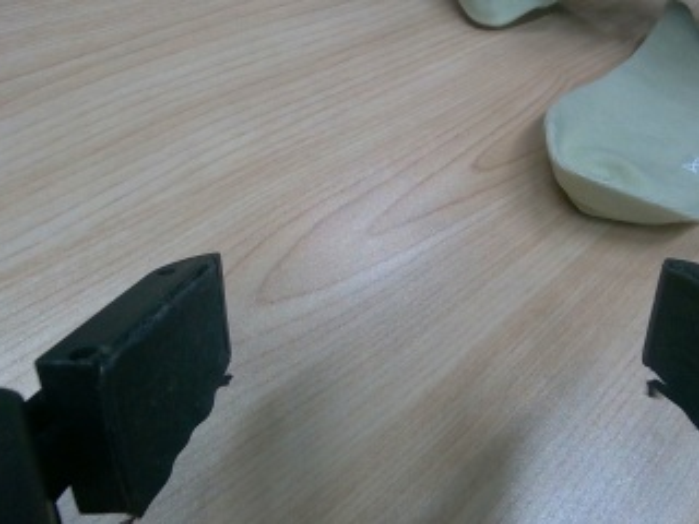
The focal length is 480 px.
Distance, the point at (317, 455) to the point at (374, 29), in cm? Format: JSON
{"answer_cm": 18.0}
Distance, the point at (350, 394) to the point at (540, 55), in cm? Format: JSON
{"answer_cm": 18.4}
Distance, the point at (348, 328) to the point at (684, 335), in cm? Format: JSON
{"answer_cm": 7.8}
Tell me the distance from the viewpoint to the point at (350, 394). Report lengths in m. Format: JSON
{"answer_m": 0.118}
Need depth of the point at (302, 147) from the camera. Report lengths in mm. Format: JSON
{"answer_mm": 165}
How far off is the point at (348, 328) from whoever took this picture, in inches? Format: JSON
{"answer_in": 5.0}
